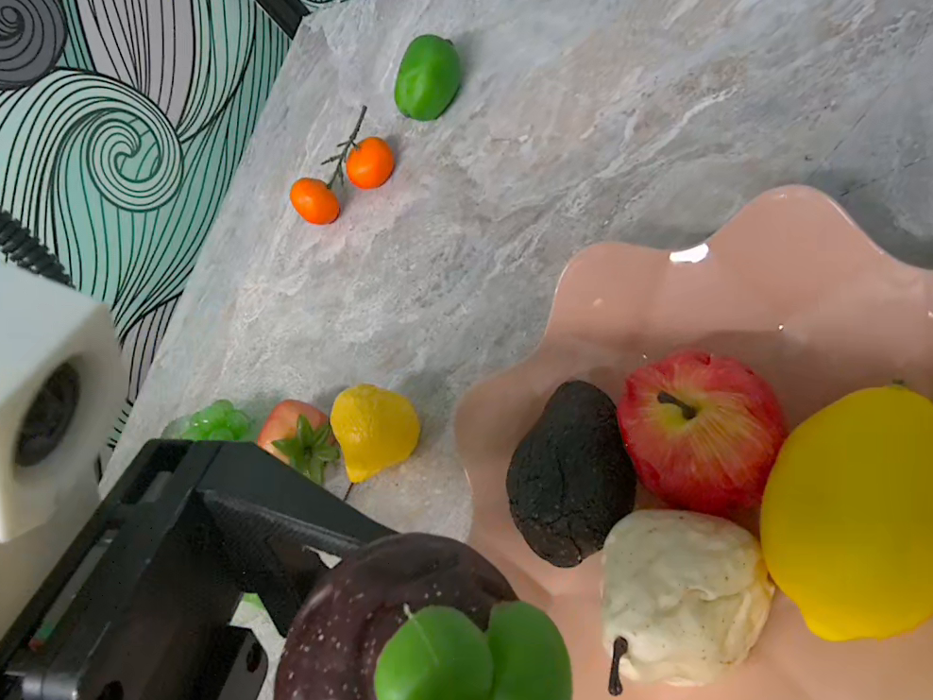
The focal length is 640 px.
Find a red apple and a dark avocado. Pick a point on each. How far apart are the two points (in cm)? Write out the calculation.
Red apple: pixel (699, 429), depth ≈ 25.4 cm
Dark avocado: pixel (568, 486), depth ≈ 27.5 cm
Gap across the image ≈ 5.3 cm
Depth gap = 27.5 - 25.4 = 2.1 cm
Total distance = √(gap across the image² + depth gap²) = √(5.3² + 2.1²) = 5.7 cm
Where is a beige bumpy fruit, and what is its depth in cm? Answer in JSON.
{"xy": [685, 599], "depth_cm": 23.3}
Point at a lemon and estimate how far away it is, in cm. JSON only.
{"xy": [866, 511], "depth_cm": 21.2}
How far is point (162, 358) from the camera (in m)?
0.660
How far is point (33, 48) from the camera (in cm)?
60.7
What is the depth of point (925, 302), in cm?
24.9
